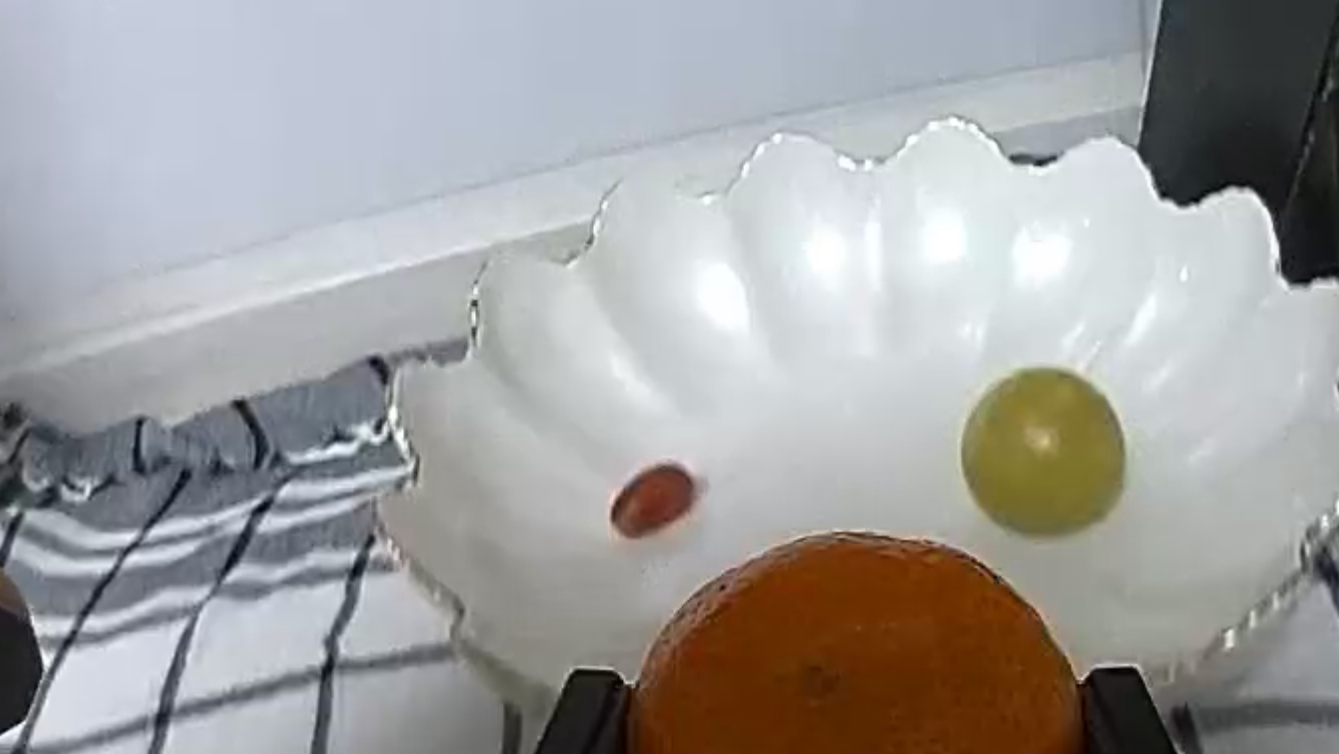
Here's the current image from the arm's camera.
To reach the green grape, which vertical direction in the picture must the white scalloped bowl at <794, 333> travel? -> down
Which side of the image would the black knife block at <1294, 17> move toward on its way to the white scalloped bowl at <794, 333>, the left or the right? -> left
Along the horizontal axis of the image, is the green grape left or right of the black knife block at <1294, 17>? -> left
The white scalloped bowl at <794, 333> stays where it is. Does the black knife block at <1294, 17> need to move up or down in the image to get there? -> down
Is the width of the green grape under 3 centimeters? Answer yes or no. -> No.
